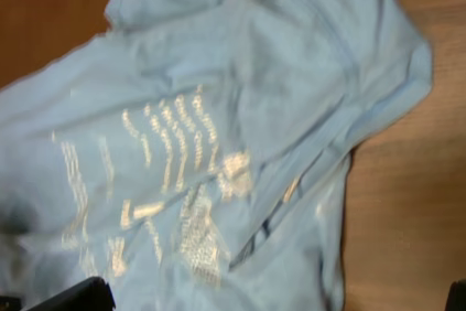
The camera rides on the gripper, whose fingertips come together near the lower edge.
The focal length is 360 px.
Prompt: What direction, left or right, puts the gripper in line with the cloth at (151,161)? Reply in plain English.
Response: Left!

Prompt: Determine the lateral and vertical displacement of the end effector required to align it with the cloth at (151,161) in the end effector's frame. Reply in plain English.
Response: It's 5.4 inches left and 3.3 inches down in the gripper's frame.

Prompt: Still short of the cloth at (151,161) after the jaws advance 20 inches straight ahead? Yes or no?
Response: no

